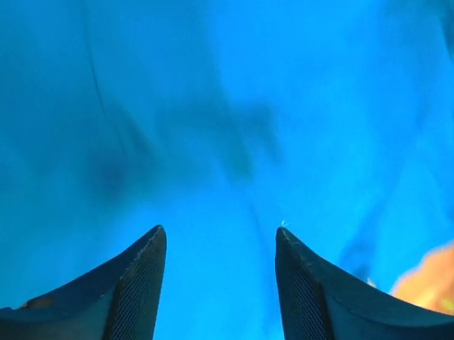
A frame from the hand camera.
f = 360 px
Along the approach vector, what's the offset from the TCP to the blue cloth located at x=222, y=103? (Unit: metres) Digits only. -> 0.058
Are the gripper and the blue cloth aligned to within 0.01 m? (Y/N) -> N.
